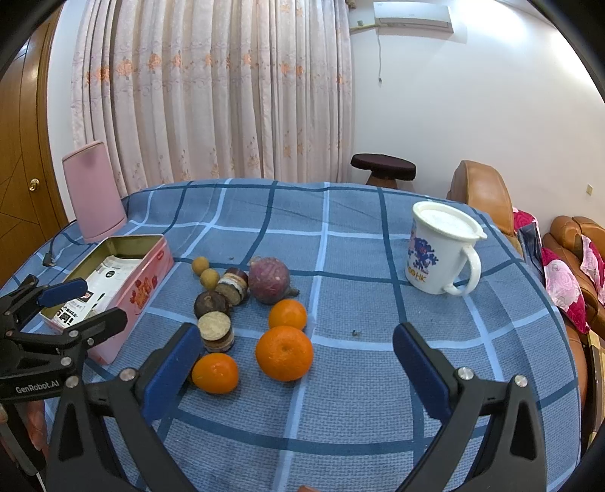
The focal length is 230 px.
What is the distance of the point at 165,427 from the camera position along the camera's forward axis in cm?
13.1

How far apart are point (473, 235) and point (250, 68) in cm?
152.2

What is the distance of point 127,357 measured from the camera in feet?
0.602

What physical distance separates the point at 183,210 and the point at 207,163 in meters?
0.953

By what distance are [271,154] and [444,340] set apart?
160.5cm

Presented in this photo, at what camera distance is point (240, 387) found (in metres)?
0.174

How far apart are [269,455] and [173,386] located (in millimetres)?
111

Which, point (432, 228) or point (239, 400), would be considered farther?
point (432, 228)

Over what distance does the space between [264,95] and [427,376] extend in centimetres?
168.0

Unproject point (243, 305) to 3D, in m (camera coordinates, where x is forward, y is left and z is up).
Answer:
(0.258, 0.060, -0.053)

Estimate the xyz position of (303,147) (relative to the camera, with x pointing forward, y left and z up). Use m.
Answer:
(1.813, -0.064, 0.951)

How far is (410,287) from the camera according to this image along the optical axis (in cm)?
27.6

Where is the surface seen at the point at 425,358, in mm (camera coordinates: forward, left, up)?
(74, -51, -38)

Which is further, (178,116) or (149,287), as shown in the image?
(178,116)

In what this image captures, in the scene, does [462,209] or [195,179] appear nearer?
[462,209]

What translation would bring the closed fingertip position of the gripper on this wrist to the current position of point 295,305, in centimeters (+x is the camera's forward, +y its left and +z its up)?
(8.7, 0.2, -0.8)

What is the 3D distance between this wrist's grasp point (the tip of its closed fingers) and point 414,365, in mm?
70

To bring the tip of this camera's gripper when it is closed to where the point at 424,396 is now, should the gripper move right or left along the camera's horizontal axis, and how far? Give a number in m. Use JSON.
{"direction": "right", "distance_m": 0.049}

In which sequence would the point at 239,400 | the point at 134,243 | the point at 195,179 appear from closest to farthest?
the point at 239,400
the point at 134,243
the point at 195,179

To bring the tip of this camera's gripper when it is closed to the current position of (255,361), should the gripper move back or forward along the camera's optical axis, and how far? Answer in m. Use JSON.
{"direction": "forward", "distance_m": 0.068}

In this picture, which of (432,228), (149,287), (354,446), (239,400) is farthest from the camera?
(149,287)

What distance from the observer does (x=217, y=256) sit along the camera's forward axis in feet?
1.094

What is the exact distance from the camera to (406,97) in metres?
1.727

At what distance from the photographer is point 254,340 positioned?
0.216 meters

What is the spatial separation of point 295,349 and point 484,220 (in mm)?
416

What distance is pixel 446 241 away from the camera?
215 millimetres

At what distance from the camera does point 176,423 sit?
137mm
